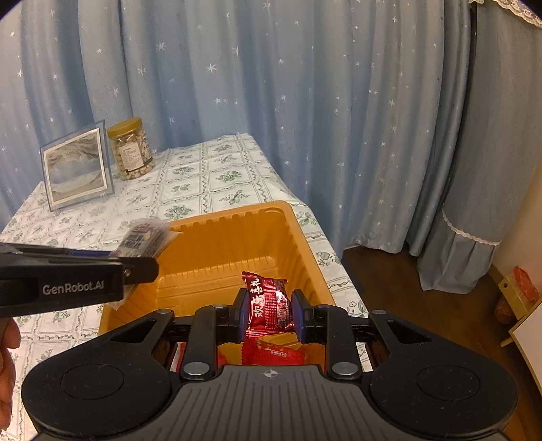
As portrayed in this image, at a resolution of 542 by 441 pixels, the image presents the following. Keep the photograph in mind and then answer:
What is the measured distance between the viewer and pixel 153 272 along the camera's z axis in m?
0.156

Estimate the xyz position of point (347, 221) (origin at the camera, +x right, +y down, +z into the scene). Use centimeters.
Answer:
(36.8, -6.5, 116.7)

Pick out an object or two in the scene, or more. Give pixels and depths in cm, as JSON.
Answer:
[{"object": "nut jar", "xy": [131, 149], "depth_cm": 51.4}, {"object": "floral tablecloth", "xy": [210, 183], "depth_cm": 48.3}, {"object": "red candy packet", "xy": [269, 303], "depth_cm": 13.8}, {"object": "orange tray", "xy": [305, 244], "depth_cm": 24.8}]

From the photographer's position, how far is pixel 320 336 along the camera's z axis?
9.5cm

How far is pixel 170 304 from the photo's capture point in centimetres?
28.1

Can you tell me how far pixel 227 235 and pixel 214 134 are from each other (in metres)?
0.524

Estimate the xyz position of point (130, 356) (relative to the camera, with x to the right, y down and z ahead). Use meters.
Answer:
(-0.039, 0.033, 0.056)

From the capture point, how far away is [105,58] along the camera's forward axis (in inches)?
17.60

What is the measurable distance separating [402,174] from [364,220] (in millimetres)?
318

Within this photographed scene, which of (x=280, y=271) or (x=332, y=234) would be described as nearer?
(x=280, y=271)

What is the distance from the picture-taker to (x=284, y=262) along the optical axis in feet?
0.952

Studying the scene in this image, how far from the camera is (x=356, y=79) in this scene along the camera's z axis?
69.8cm

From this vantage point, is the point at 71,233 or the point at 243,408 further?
the point at 71,233

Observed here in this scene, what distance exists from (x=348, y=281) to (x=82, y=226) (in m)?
0.498

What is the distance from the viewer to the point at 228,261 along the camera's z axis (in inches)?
12.65

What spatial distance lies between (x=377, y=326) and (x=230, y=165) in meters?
0.506

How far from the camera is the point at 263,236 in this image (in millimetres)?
315
